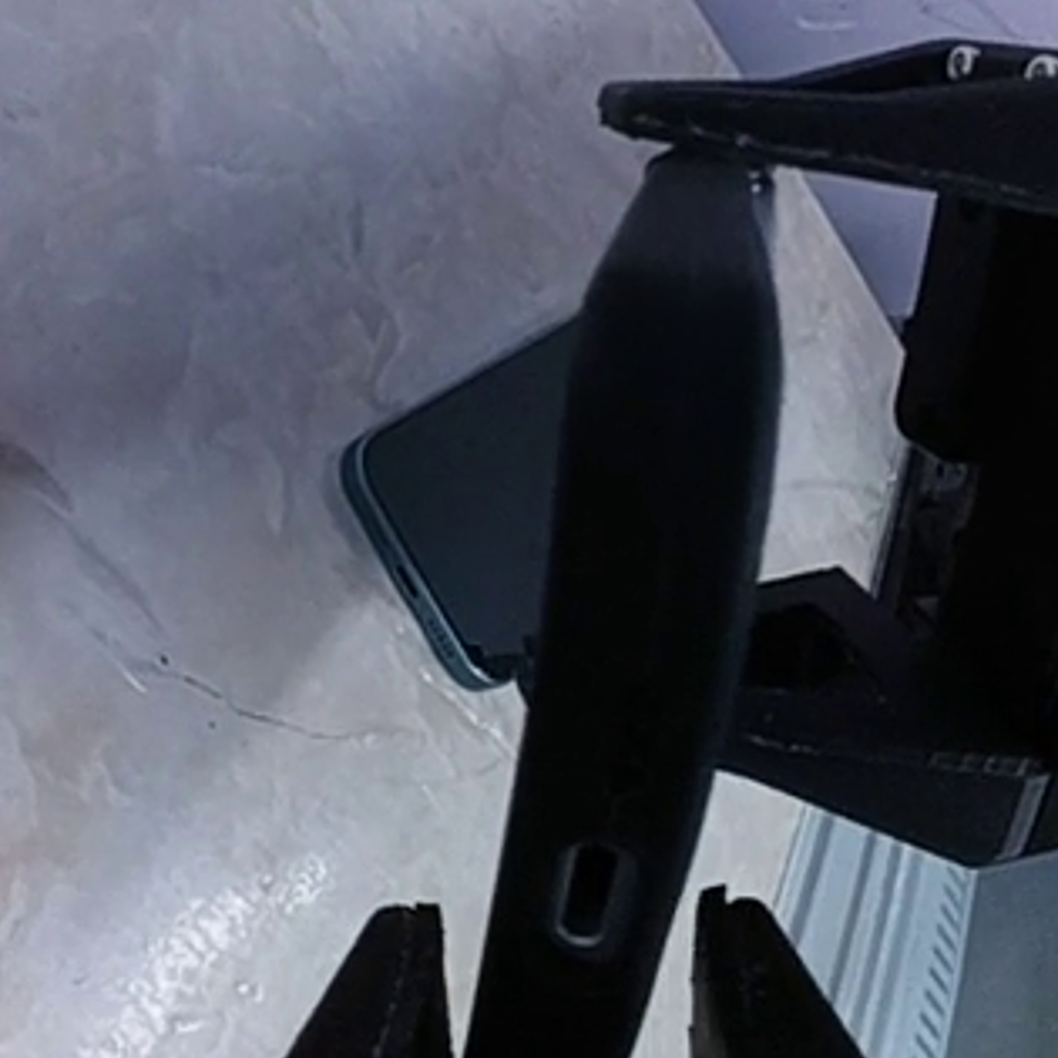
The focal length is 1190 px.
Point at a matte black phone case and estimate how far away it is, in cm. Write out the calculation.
Pixel: (673, 391)
Endpoints: (540, 645), (736, 676)
Size in pixels = sqrt((736 - 540)^2 + (676 - 645)^2) = 198 px
Real size ≈ 1.2 cm
Depth = focal length * real size / size in pixels = 1190 * 1.2 / 198 = 7.2 cm
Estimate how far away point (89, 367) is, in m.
0.234
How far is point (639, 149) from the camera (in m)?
0.483
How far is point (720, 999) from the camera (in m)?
0.078
